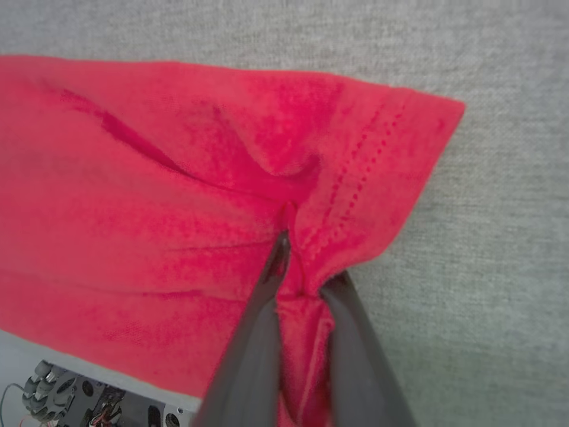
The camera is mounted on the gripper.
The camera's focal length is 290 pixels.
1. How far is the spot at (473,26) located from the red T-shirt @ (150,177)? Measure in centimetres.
10.9 cm
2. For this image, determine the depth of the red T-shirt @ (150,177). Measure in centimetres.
10.4 cm
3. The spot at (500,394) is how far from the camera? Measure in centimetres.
8.4 cm
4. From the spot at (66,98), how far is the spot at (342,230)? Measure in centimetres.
11.8 cm
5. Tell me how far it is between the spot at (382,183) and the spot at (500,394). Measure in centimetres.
7.5 cm
